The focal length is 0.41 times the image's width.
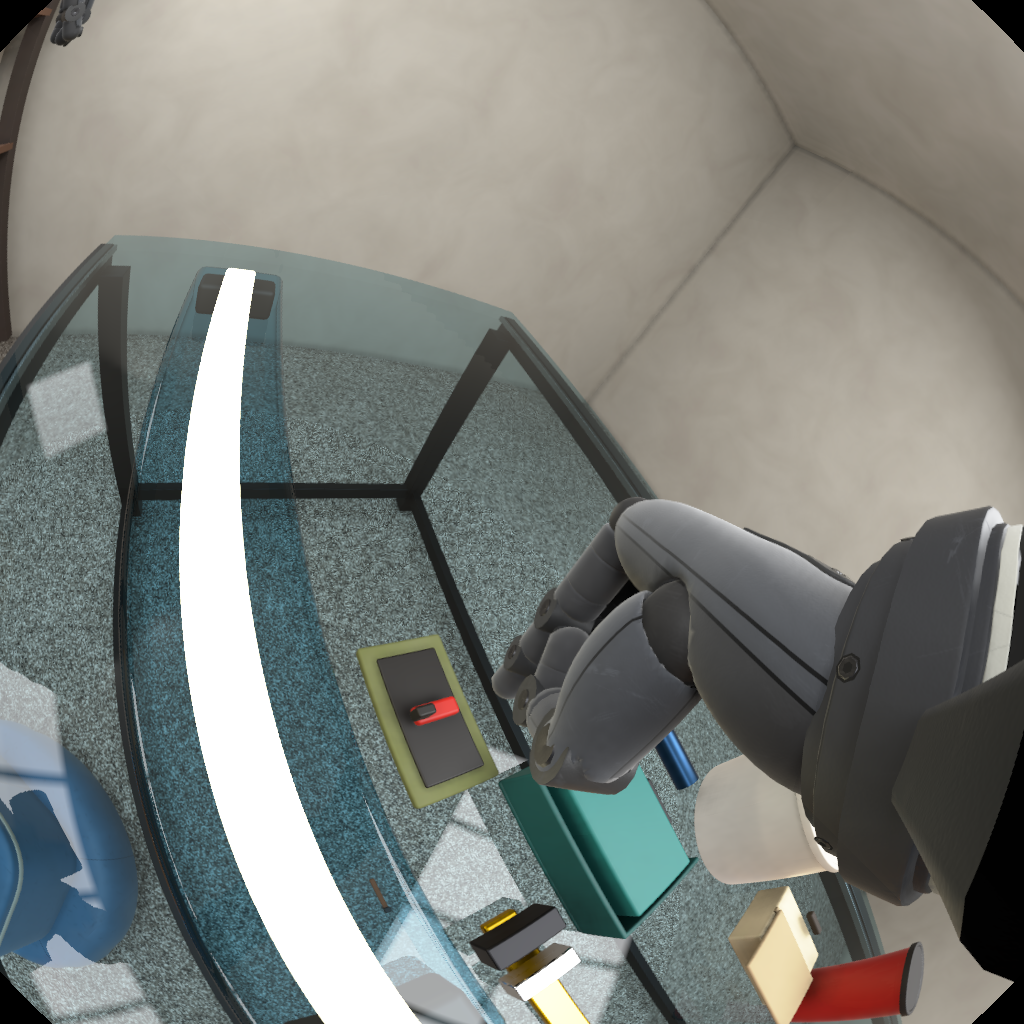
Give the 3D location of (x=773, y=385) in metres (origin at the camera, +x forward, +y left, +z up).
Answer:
(2.169, -1.646, 0.796)

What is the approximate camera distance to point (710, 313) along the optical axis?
2.45 m

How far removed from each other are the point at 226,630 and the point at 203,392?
0.22 metres

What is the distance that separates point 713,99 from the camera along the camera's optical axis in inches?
52.24

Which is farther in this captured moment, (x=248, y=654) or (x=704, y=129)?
(x=704, y=129)

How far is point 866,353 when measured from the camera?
1.67 metres

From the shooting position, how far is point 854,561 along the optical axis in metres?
1.81

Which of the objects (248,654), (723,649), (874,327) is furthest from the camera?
(874,327)

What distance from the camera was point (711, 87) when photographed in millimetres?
1253

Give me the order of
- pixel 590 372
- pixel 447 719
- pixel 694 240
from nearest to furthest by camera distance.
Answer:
1. pixel 447 719
2. pixel 694 240
3. pixel 590 372

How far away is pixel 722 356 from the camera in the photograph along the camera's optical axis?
7.945 feet

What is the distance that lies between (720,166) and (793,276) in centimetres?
86.5

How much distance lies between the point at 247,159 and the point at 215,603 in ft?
6.21

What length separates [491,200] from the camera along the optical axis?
64.71 inches

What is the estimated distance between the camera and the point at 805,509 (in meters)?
2.06

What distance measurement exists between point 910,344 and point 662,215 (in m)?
1.71

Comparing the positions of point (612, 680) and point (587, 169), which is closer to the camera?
point (612, 680)

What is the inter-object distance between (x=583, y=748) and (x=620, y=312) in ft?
9.96

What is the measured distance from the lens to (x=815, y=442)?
78.31 inches

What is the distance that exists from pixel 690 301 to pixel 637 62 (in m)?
1.75

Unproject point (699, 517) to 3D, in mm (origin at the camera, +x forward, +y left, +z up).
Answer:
(97, -47, -1)

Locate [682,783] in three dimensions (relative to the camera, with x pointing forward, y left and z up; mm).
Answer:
(341, -177, -282)

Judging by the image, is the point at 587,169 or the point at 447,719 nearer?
the point at 447,719
